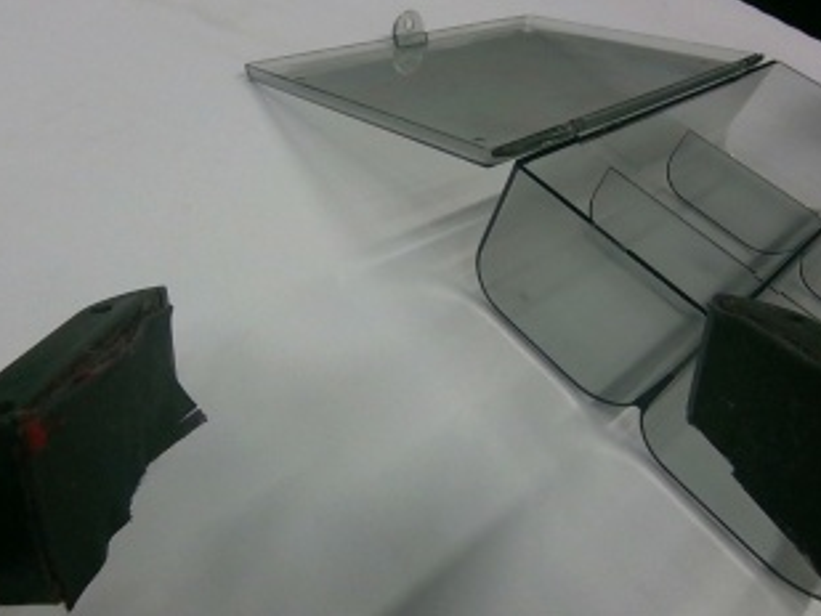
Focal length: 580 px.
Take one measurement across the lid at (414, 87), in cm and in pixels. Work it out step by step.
Physical size ≈ 15.1 cm
Edges: (263, 84), (680, 94)
Size in pixels = √((680 − 263)² + (94 − 84)²) = 417 px
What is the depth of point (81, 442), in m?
0.07
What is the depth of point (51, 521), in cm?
6.1
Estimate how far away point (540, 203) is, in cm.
14.3
